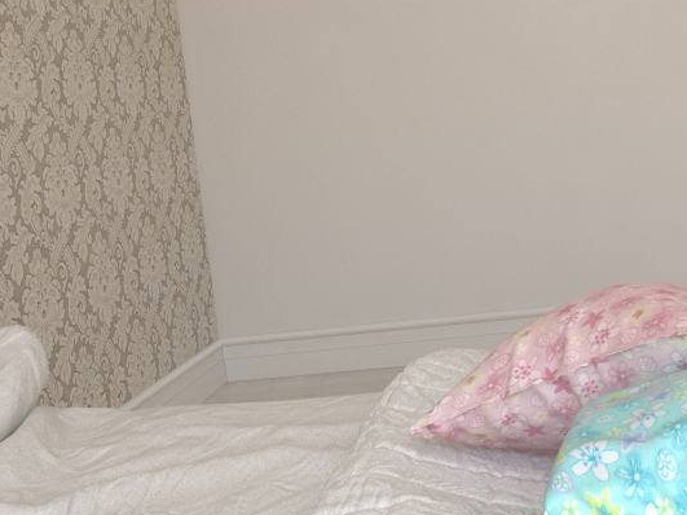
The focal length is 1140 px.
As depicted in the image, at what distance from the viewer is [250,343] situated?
4179mm

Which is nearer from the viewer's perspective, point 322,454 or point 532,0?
point 322,454

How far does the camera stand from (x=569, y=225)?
154 inches

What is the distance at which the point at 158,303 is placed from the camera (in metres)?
3.68

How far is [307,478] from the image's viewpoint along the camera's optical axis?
4.41 feet

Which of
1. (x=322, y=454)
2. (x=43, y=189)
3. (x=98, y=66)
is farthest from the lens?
(x=98, y=66)

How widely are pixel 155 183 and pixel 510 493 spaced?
2.76 m

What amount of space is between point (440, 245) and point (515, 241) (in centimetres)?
26

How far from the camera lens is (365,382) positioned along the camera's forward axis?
12.9 ft

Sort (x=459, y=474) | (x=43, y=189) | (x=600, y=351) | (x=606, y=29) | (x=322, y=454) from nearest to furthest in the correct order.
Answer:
(x=600, y=351)
(x=459, y=474)
(x=322, y=454)
(x=43, y=189)
(x=606, y=29)

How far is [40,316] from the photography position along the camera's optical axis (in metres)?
2.92

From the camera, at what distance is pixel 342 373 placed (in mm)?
4102

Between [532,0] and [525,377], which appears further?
[532,0]

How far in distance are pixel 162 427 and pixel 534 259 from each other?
98.8 inches

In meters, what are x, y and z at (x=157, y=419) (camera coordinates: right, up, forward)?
(-0.26, -0.22, 1.66)

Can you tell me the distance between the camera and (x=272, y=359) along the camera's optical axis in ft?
13.7

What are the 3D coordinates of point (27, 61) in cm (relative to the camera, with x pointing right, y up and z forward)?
(-82, 51, 294)

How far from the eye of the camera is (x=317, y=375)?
13.5 ft

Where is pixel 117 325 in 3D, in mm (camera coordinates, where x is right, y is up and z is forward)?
(-650, -189, 3365)

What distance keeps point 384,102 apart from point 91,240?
1223 millimetres

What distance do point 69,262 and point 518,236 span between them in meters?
1.58

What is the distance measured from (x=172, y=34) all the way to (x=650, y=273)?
6.06 ft
